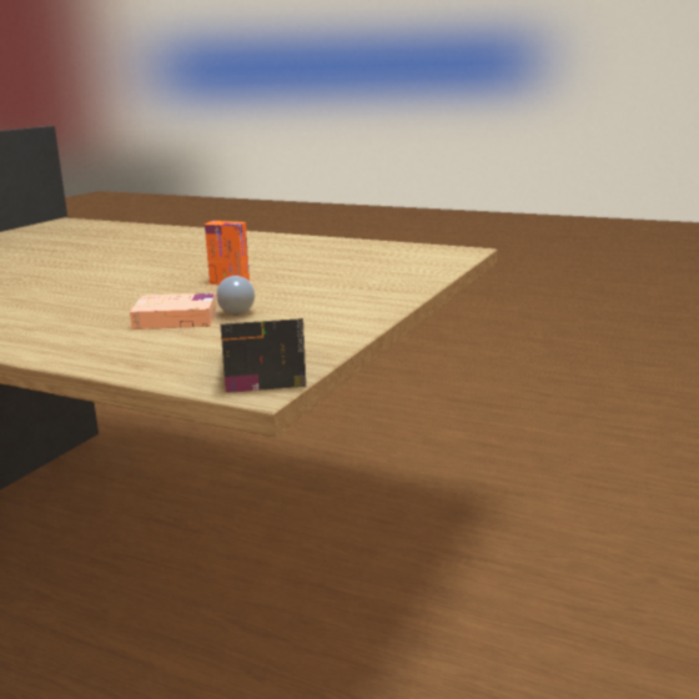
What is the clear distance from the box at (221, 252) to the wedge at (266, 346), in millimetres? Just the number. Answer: 298
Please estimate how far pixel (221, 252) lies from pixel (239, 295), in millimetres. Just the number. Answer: 203
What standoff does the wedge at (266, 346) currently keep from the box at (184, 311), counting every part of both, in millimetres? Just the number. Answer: 88
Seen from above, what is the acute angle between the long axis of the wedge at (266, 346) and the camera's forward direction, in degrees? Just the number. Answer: 9
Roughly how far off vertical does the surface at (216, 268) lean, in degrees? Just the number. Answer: 0
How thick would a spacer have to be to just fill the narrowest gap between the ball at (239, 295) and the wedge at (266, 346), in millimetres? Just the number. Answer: 114
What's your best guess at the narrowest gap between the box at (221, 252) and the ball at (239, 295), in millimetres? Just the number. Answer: 131
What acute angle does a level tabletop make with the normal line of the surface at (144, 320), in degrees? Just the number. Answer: 0
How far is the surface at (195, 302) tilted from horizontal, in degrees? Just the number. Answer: 0
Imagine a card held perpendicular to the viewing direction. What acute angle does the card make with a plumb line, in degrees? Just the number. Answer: 19
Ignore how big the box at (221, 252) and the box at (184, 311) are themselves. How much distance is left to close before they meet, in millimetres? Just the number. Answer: 136
